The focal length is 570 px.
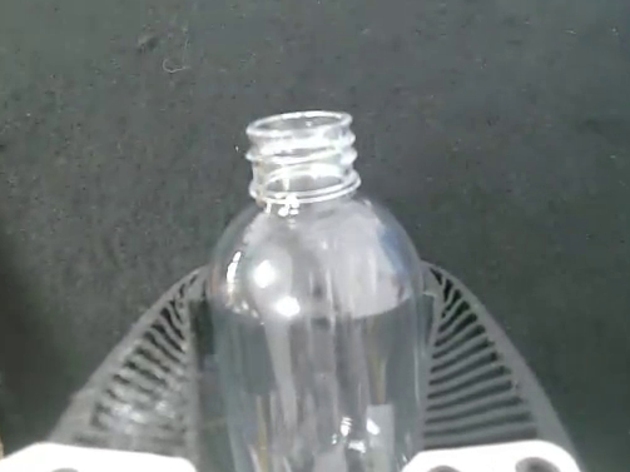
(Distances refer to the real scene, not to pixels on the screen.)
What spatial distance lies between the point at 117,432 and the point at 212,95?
208mm

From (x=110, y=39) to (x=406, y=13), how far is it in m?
0.154

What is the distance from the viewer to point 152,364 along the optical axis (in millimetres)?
103

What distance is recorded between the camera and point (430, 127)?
24.2 cm

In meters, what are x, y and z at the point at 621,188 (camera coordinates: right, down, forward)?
(0.118, -0.018, 0.214)

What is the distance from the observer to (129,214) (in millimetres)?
256

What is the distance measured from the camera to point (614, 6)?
0.796 feet

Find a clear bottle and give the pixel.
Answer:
(306,182)

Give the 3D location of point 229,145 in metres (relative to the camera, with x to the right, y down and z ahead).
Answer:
(-0.039, -0.041, 0.259)

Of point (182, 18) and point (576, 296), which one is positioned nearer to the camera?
point (576, 296)

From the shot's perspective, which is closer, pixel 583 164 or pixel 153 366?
pixel 153 366

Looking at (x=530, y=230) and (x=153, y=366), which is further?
(x=530, y=230)

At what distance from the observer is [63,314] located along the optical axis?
0.798 ft

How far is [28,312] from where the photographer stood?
24.7 cm

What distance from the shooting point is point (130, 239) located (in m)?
0.251

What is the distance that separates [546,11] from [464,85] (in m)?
0.053

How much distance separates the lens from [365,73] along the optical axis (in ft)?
0.851
